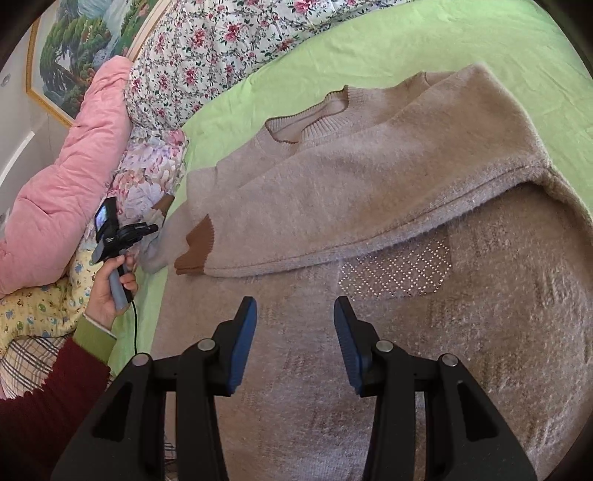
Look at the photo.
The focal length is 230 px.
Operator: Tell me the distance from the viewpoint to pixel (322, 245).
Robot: That's 181 millimeters.
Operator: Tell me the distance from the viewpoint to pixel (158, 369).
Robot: That's 66 millimeters.
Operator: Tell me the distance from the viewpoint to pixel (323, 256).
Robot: That's 174 millimeters.
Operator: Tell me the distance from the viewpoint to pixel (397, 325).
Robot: That's 117 millimeters.
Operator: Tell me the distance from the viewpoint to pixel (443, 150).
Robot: That's 142 millimeters.
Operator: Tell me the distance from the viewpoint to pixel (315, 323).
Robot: That's 153 millimeters.
